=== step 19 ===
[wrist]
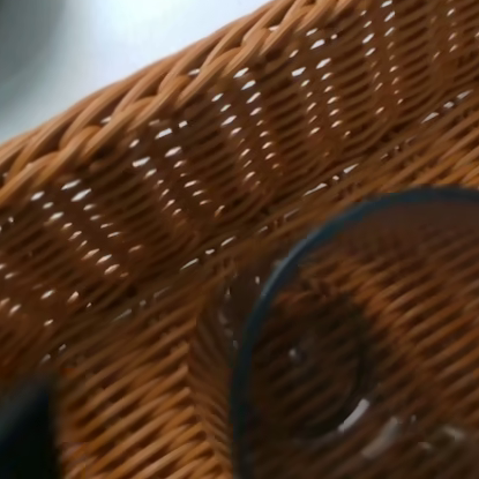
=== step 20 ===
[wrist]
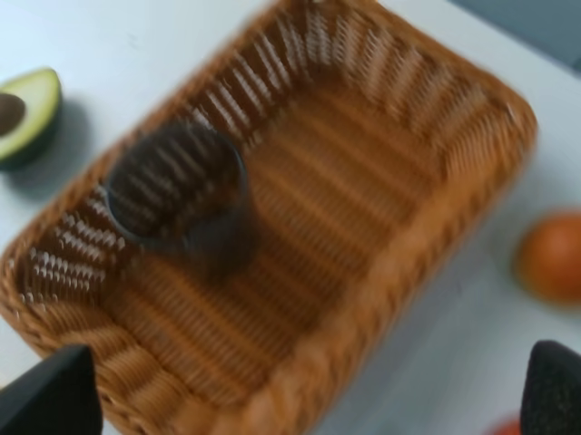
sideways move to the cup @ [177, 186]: Left by 0.08 m
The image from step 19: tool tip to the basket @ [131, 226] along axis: 0.07 m
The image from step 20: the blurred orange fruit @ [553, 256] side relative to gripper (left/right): Right
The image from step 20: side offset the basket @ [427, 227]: Right by 0.08 m
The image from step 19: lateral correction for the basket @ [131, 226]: Left
